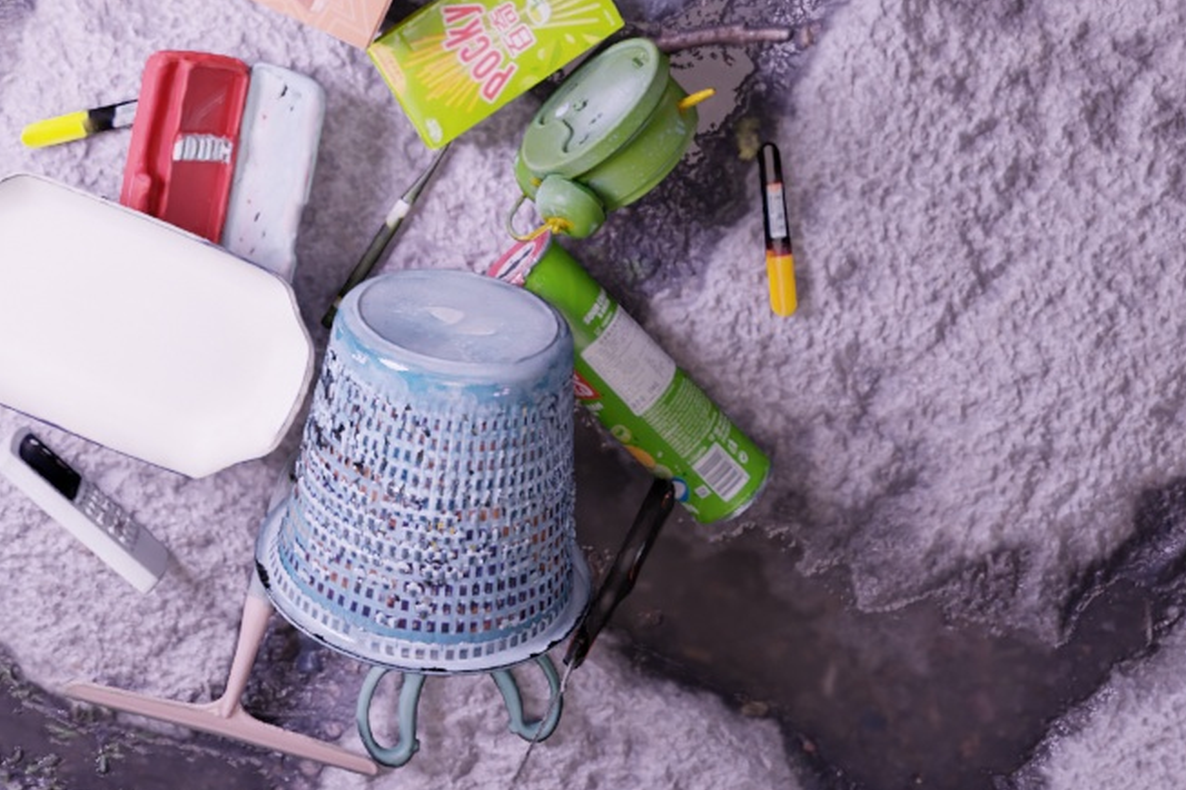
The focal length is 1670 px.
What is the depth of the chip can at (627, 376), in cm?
116.1
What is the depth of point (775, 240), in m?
1.157
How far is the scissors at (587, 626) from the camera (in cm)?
113.3
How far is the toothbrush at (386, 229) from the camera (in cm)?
116.6
